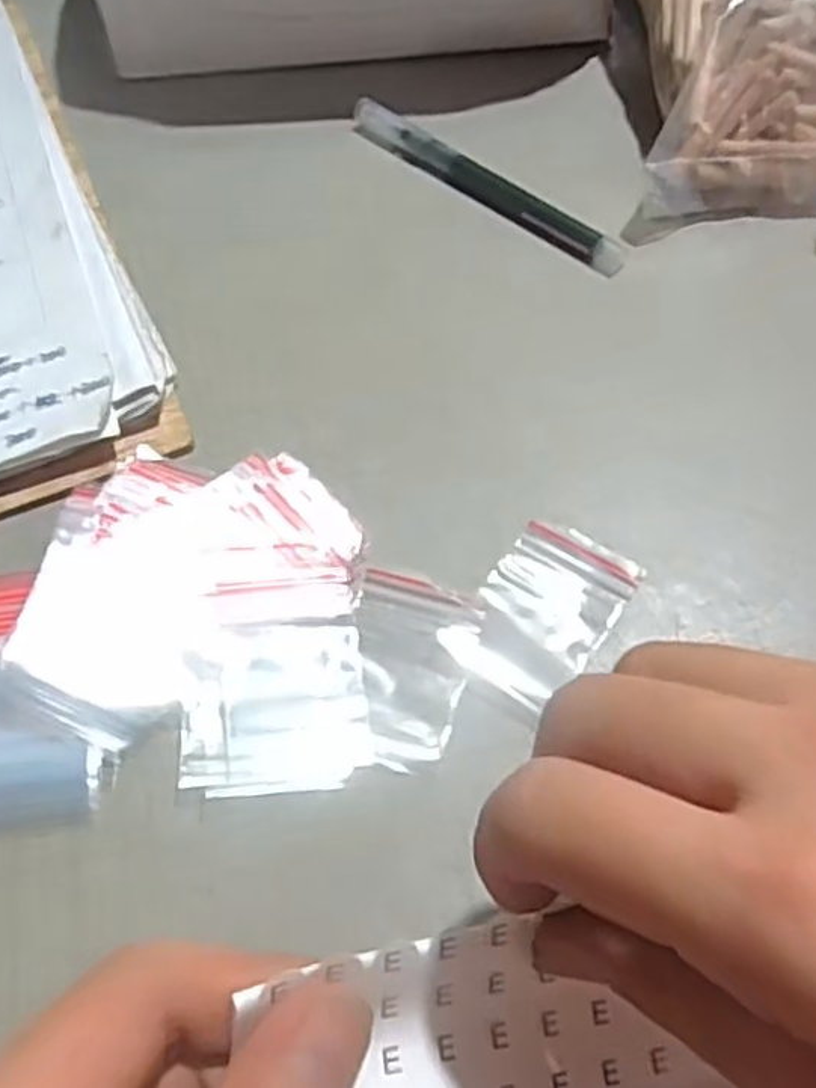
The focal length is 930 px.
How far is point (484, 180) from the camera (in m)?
0.382
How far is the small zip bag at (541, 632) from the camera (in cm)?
28.1
